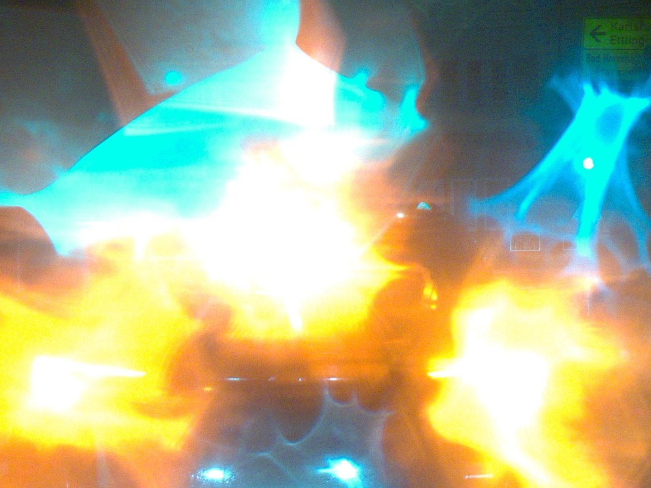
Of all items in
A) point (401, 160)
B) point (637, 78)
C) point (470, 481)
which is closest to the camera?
point (470, 481)

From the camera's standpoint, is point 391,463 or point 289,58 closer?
point 391,463

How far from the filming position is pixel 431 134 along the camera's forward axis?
49.0 m

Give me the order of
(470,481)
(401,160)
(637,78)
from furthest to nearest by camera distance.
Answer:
1. (401,160)
2. (637,78)
3. (470,481)

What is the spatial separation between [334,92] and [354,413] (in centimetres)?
4526

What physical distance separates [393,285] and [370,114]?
44.9 meters

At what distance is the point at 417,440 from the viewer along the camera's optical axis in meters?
4.71

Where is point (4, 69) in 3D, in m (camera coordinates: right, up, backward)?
(-14.15, 7.64, -71.30)

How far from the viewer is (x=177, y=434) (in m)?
4.69

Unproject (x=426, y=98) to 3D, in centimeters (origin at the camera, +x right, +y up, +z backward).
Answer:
(307, 439, -4906)

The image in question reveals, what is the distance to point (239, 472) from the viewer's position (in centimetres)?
461

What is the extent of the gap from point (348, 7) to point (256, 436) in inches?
1791

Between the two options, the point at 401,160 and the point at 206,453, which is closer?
the point at 206,453

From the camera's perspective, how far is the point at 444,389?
4.73 meters

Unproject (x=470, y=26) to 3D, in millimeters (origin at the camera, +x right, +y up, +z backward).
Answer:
(4343, 6493, -48839)

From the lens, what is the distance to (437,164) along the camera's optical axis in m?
49.1

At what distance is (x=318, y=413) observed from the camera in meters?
4.72

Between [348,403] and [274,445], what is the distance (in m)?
0.25

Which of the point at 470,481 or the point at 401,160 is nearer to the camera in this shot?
the point at 470,481

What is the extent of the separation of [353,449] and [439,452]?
0.82 ft

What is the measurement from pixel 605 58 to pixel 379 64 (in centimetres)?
2318

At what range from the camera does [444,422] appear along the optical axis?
4727 mm

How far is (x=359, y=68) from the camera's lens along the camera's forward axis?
4945cm
